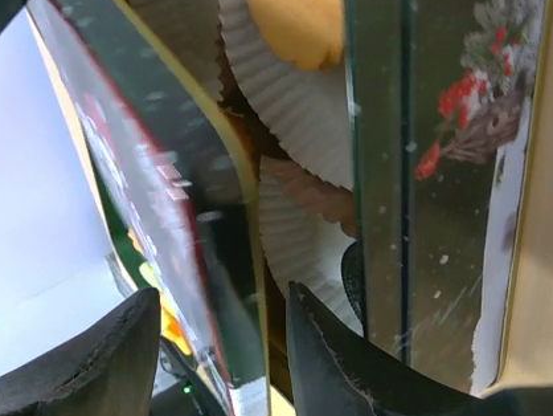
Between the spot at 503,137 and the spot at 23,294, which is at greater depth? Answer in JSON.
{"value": "spot at 23,294"}

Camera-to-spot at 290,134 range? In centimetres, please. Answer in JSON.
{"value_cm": 17.3}

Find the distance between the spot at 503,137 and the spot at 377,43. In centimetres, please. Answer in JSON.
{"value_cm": 4.9}

